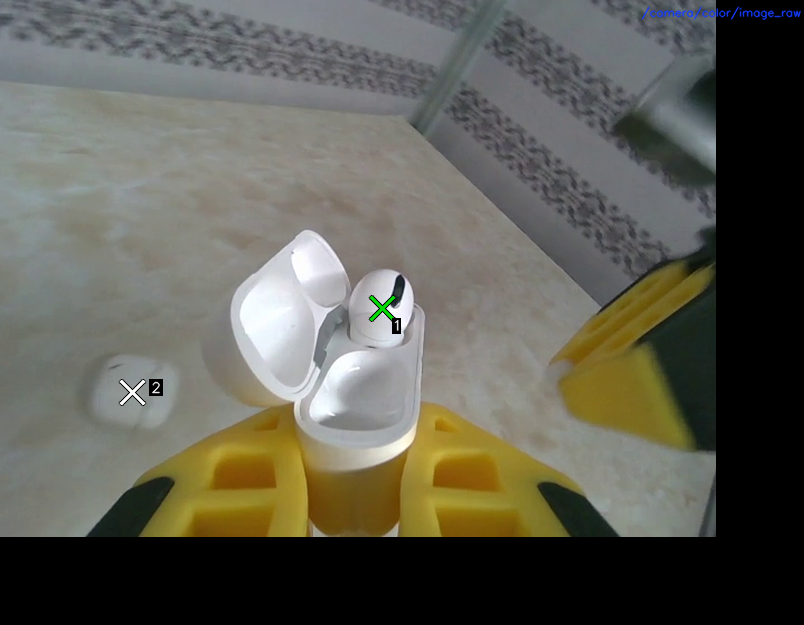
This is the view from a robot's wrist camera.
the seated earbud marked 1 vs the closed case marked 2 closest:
The seated earbud
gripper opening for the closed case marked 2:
47 mm
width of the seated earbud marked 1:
15 mm
